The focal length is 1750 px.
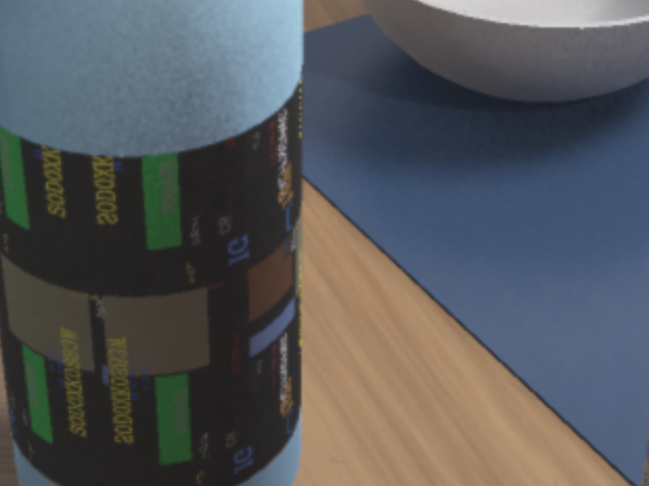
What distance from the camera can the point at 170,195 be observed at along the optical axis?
1.038ft

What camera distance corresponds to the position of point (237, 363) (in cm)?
34.7

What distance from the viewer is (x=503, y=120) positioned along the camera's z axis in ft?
2.161

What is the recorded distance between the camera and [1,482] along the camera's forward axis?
0.388m

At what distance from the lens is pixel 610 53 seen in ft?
2.009

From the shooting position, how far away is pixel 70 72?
0.301 metres

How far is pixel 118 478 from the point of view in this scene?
357 mm
